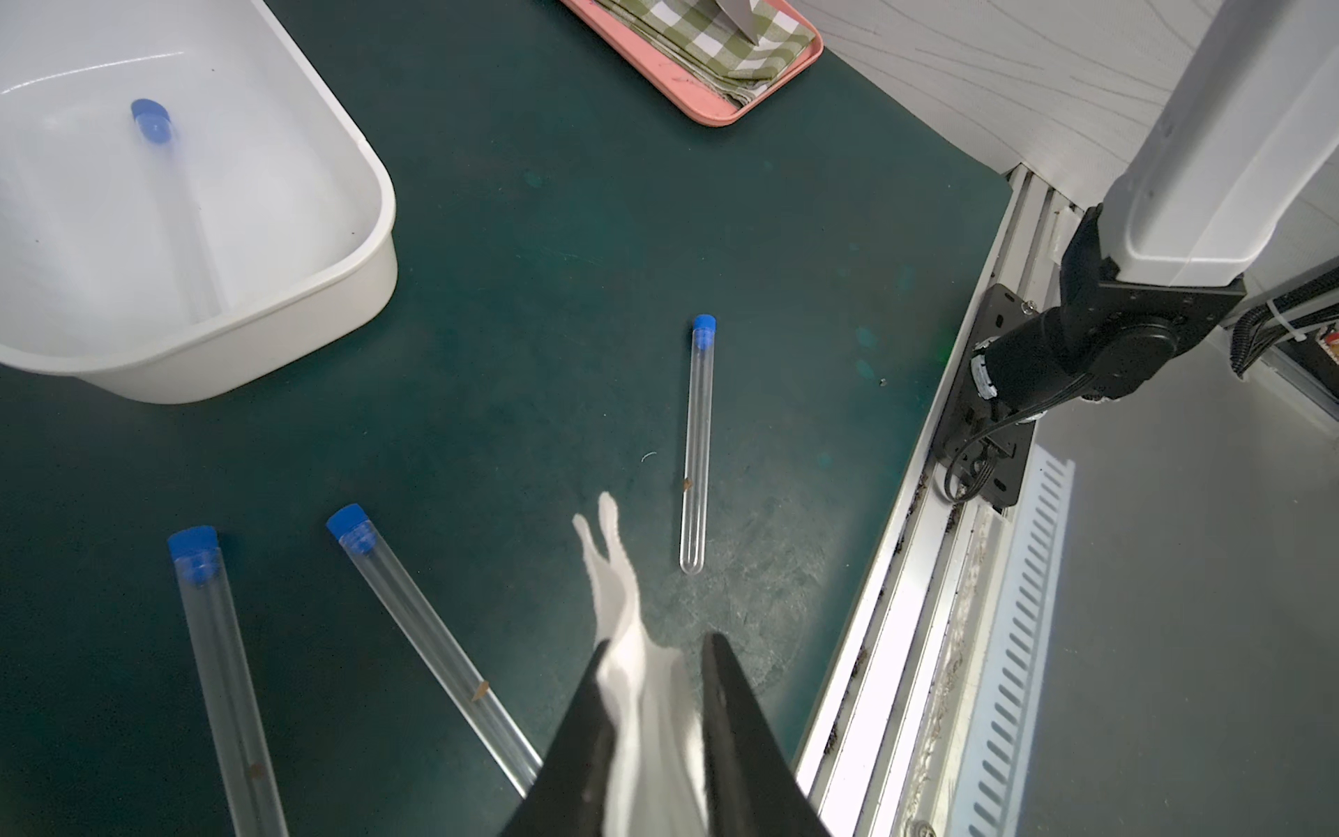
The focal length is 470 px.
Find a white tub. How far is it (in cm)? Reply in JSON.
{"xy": [281, 169], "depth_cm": 29.3}
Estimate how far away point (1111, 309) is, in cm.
26.6
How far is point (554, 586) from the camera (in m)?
0.251
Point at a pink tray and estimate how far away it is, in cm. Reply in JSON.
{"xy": [708, 109], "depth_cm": 41.4}
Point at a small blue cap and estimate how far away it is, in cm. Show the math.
Pixel: (192, 547)
Edges: (189, 528), (202, 583)
Size in the image = √((202 - 189)² + (583 - 528)²) = 57 px
Physical size ≈ 2.4 cm
Depth = focal length · physical size / size in the image = 470 · 2.4 / 57 = 19.8 cm
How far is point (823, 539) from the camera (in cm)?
30.4
